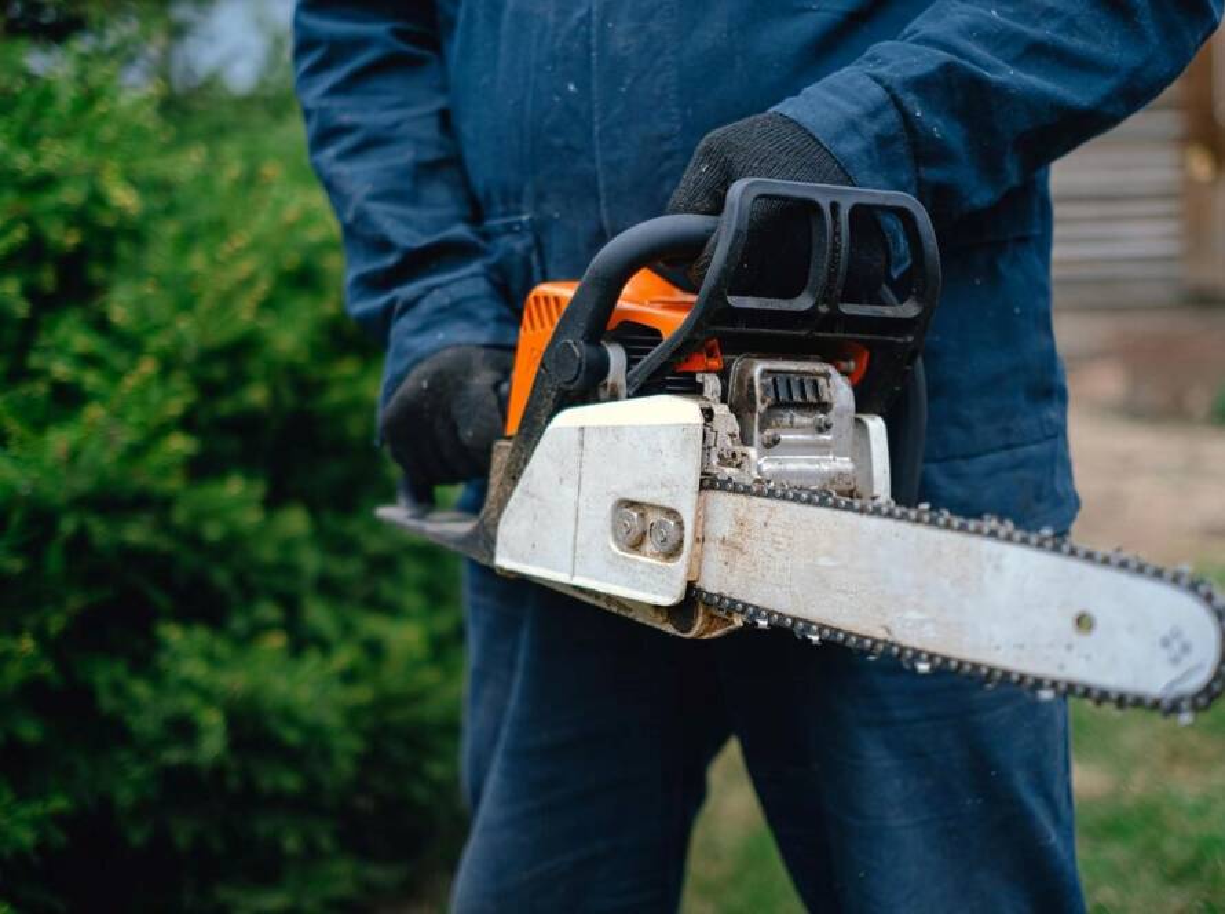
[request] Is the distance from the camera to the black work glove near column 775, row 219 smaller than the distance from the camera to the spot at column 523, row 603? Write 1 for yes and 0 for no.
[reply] 1
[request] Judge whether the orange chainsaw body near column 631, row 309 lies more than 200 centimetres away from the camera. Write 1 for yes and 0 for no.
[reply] 0
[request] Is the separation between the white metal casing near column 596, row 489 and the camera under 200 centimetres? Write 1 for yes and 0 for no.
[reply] 1
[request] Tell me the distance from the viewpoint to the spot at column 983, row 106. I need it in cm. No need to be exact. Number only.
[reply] 115
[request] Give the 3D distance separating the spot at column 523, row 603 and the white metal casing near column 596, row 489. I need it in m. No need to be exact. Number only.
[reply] 0.34
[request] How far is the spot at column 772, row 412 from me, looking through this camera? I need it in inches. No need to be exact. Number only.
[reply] 43
